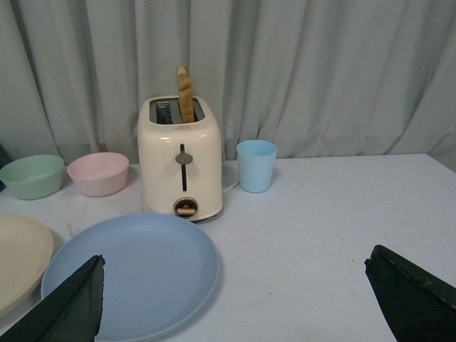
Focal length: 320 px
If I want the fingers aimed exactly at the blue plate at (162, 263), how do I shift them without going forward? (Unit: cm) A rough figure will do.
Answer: left 6, down 26
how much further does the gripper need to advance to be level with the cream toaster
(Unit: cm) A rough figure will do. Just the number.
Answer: 36
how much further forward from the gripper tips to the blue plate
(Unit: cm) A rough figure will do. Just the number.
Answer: 27
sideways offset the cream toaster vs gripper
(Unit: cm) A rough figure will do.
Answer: left 4
